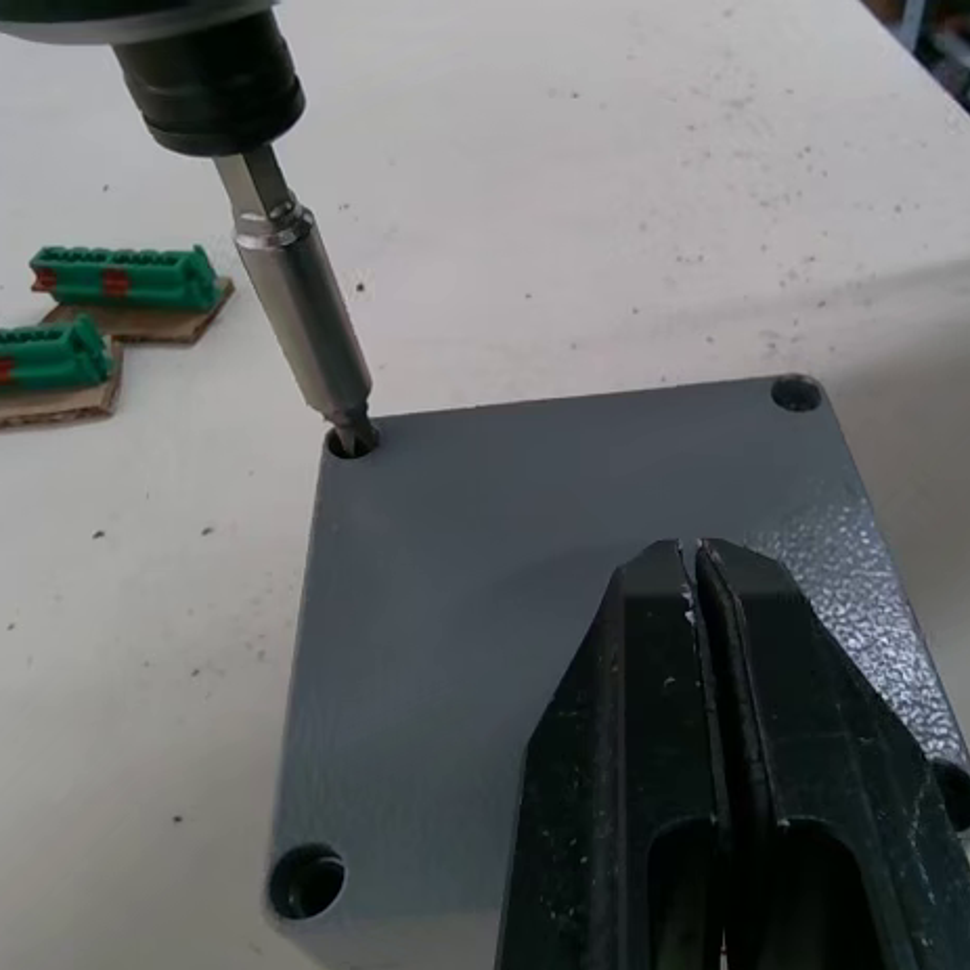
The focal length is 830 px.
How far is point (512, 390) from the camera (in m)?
0.211
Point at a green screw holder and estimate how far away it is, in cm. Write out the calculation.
Position in the image: (99, 277)
Edges: (36, 278), (216, 278)
Size in pixels = 216 - 36 = 180 px
Physical size ≈ 4.8 cm
Depth = focal length × physical size / size in pixels = 830 × 4.8 / 180 = 22.1 cm
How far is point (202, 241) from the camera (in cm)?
25.8
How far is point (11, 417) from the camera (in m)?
0.208
